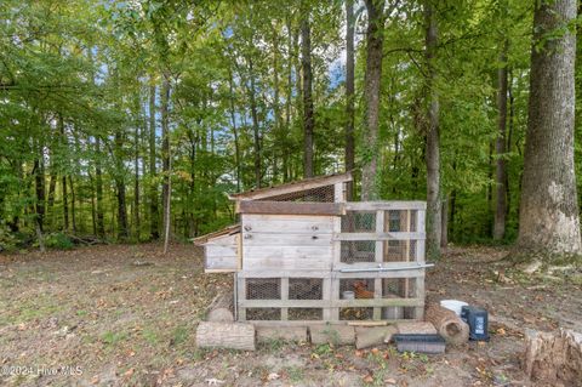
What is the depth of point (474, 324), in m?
3.246
